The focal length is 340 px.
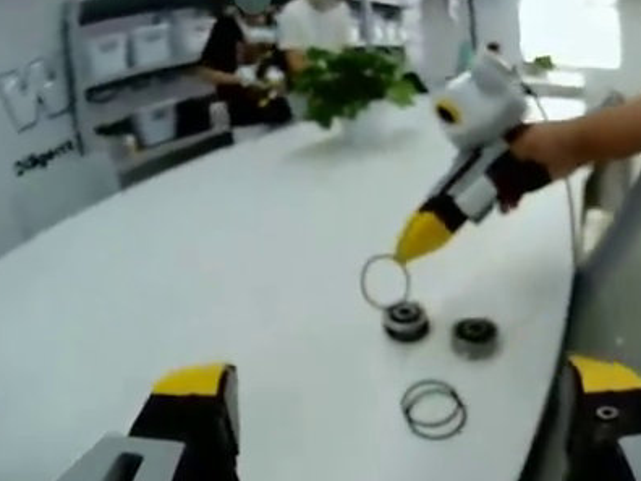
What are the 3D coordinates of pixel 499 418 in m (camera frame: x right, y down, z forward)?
(0.123, 0.137, 0.205)

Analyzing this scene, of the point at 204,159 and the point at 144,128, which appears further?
the point at 144,128

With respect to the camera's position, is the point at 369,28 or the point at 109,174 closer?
the point at 109,174

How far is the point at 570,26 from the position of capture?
3061 mm

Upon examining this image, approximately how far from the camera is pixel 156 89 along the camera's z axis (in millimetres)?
2234

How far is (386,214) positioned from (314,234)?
11.6 centimetres

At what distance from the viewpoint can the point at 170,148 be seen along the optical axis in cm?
204.9

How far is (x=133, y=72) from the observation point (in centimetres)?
168.4

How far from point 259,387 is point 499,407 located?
0.650 feet

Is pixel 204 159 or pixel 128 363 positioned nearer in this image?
pixel 128 363

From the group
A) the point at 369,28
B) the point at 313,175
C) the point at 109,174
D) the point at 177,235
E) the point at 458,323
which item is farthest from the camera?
the point at 369,28

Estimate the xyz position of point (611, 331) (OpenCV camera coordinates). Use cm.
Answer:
(23.8, 8.7, 20.7)

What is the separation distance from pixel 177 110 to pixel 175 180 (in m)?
1.479

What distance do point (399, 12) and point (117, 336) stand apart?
14.482 feet

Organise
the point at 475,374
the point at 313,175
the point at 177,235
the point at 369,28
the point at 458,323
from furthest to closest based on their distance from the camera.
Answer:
the point at 369,28 > the point at 313,175 > the point at 177,235 > the point at 458,323 > the point at 475,374

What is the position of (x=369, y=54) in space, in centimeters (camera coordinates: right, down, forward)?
(11.7, -50.1, 82.5)

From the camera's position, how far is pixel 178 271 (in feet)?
1.609

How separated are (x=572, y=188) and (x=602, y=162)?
300mm

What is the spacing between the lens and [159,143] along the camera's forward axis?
208.5 centimetres

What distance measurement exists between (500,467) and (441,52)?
5.272 m

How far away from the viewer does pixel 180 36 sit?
5.938 ft

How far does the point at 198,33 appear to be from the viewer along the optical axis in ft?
6.145

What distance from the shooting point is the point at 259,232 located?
0.556 m
